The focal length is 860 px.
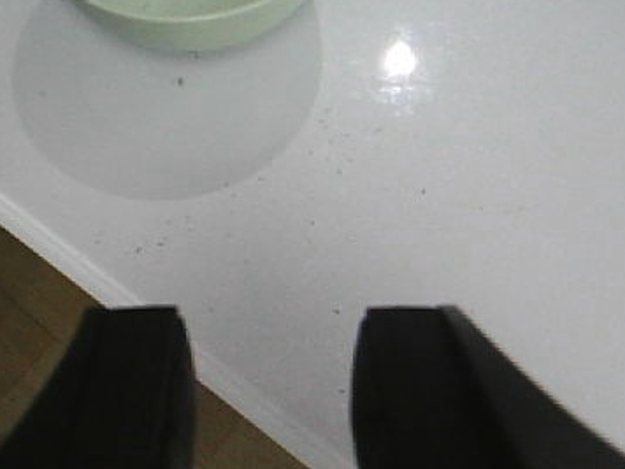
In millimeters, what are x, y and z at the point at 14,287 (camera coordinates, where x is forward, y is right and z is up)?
(1117, -387, -69)

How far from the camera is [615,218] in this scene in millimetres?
354

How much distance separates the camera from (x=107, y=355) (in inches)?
3.96

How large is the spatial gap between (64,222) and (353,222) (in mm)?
117

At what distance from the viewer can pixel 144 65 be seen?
37.2 centimetres

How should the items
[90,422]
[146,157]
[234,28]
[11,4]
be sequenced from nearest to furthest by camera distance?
[90,422] < [234,28] < [146,157] < [11,4]

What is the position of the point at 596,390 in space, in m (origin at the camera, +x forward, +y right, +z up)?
(0.330, 0.101, -0.055)

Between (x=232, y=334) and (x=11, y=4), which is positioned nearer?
(x=232, y=334)

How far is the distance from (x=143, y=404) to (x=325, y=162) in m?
0.272

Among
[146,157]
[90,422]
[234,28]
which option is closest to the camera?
[90,422]

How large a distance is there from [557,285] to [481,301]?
30 millimetres

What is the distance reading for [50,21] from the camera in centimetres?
37.9

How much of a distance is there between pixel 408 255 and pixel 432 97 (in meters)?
0.073

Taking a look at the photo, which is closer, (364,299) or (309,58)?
(364,299)

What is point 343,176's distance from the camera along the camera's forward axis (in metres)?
0.357

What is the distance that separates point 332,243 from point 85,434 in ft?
0.856

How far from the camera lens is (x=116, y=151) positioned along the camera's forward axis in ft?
1.171

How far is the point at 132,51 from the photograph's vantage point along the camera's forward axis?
1.227 feet

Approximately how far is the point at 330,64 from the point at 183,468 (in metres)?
0.294

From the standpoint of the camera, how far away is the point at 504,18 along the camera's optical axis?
1.271ft

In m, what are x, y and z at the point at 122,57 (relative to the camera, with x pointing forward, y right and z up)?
(0.373, -0.084, 0.078)

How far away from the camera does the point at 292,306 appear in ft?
1.104
